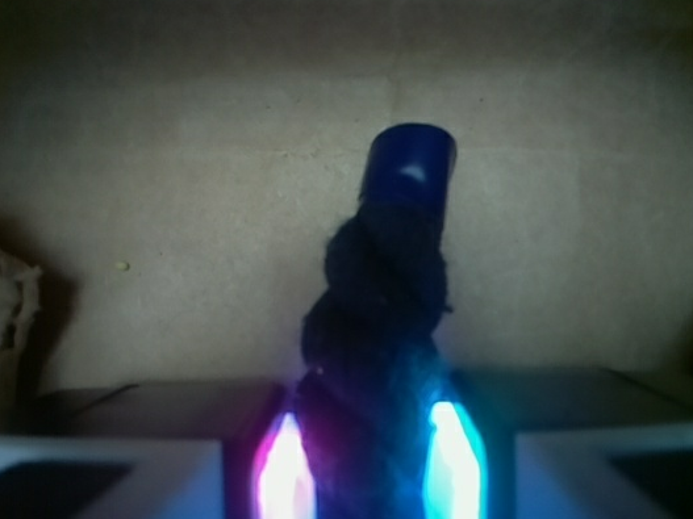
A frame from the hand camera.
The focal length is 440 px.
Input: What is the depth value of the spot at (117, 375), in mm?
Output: 61 millimetres
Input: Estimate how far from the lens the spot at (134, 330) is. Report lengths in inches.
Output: 2.4 inches
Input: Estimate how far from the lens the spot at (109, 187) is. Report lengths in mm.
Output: 62 millimetres
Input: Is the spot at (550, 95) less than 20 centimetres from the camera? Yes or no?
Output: Yes
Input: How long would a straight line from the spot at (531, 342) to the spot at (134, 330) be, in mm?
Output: 59 millimetres
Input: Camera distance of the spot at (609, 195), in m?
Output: 0.066 metres
